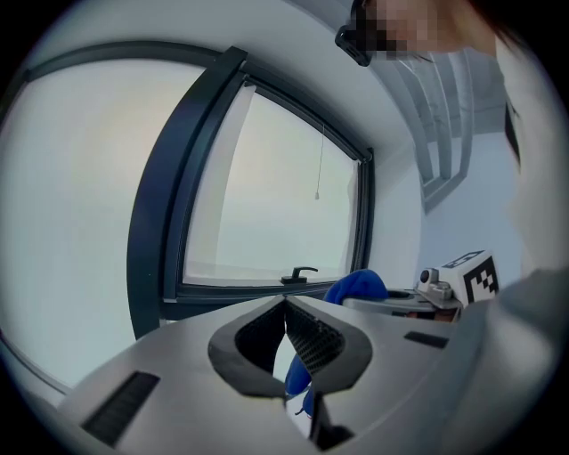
Operator: How far does the camera sit from the surface at [207, 215]? Round it.
Robot: ~37 cm.
Operator: depth from camera for the surface at [321, 174]
Round it.
Robot: ~61 cm.
Operator: Depth reading at the surface at [219, 157]? Round it.
Robot: ~38 cm.
Operator: Which is closer: the surface at [220, 213], the surface at [344, 247]?
Robot: The surface at [220, 213].
Operator: From the camera, how far is the surface at [199, 200]? Round it.
Robot: ~35 cm.
Operator: How far away from the viewer does the surface at [342, 133] sit? Round it.
Robot: ~57 cm.
